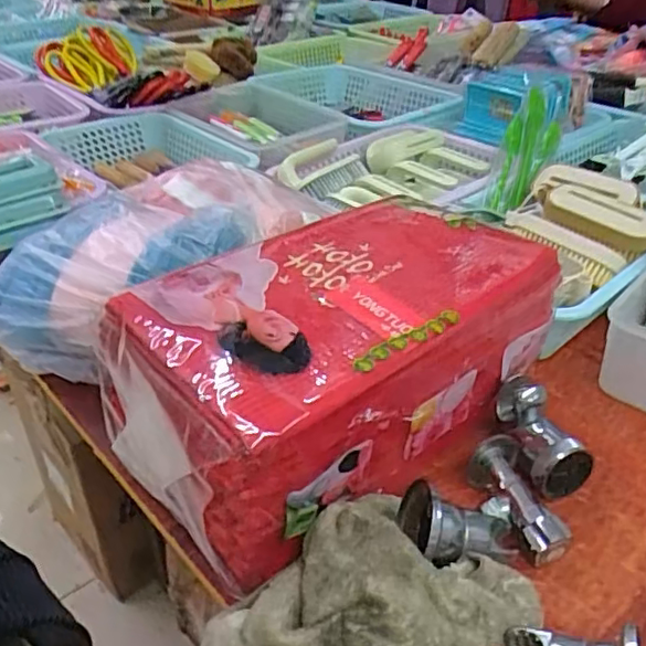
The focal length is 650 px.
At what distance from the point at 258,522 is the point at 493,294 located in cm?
23.9

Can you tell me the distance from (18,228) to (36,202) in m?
0.043

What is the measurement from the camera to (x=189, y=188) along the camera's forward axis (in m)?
0.708

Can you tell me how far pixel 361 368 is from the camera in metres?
0.403

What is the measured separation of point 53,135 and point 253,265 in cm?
73.3

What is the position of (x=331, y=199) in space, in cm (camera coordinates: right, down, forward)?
(1.1, -15.5, 81.7)

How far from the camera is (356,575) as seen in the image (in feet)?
1.234

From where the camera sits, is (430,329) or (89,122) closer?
(430,329)

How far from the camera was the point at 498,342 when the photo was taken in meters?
0.493

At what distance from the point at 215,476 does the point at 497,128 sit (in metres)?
0.820

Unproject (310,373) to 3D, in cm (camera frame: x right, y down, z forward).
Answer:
(-0.7, 3.0, 39.0)

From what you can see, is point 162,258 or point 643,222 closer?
point 162,258

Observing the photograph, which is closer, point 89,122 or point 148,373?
point 148,373

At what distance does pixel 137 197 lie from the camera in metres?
0.736

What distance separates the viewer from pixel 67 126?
1071 millimetres

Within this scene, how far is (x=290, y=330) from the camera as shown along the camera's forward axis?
424mm

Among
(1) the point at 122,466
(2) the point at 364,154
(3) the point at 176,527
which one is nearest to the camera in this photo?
(3) the point at 176,527

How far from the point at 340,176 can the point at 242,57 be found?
1.937ft

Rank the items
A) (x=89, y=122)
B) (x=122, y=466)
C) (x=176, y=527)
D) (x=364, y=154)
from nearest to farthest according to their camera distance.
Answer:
(x=176, y=527)
(x=122, y=466)
(x=364, y=154)
(x=89, y=122)

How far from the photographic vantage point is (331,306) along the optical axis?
0.465 metres

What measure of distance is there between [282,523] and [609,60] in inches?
44.08

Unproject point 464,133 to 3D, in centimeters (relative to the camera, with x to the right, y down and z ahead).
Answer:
(22.1, -29.7, 102.0)

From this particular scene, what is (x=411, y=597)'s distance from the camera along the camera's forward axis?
372mm
